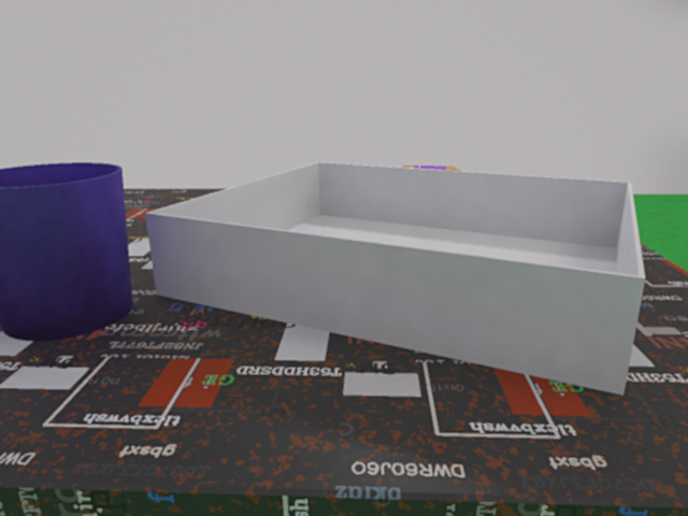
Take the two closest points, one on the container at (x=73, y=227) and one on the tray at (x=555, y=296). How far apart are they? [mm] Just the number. 15
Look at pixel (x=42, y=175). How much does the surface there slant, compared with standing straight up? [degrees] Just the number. 4
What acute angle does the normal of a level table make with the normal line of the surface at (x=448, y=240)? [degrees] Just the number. 0
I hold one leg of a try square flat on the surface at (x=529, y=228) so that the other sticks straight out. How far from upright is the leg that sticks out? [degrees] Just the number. 90
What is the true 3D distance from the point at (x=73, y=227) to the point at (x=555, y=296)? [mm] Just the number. 294
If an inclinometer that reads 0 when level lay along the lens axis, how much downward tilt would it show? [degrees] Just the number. 19
